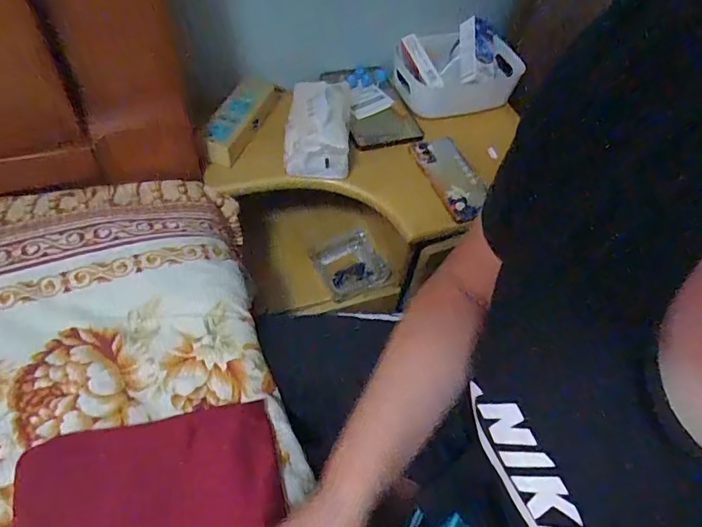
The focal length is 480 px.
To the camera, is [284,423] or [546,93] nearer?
[284,423]

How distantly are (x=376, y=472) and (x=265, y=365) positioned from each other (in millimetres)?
189

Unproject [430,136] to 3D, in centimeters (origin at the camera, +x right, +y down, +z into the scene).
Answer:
(13.7, -21.7, 82.1)

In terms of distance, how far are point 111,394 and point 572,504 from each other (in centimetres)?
39.9

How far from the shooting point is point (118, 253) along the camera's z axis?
20.82 inches

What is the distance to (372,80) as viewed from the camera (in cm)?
84.5

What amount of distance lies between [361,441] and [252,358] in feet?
0.584

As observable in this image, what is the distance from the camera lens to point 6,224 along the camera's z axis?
0.543 metres

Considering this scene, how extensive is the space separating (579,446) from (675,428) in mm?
45

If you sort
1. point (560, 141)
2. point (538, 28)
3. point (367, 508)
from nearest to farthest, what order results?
1. point (367, 508)
2. point (538, 28)
3. point (560, 141)

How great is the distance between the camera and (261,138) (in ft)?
2.716

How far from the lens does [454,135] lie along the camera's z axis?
0.833 m

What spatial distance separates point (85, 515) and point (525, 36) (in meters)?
0.878

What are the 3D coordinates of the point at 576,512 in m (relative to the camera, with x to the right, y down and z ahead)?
(0.114, 0.126, 0.243)

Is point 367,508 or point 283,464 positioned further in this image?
point 283,464

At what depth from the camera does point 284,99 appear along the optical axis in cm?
81.8

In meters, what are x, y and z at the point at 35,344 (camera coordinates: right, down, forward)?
(-0.317, 0.082, 0.481)

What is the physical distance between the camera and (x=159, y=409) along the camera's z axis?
457 mm

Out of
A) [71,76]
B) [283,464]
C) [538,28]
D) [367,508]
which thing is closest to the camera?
[367,508]

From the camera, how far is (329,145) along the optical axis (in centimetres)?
66.9

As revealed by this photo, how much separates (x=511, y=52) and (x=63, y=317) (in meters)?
0.765

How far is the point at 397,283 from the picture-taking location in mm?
808

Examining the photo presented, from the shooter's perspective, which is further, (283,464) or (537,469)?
(283,464)
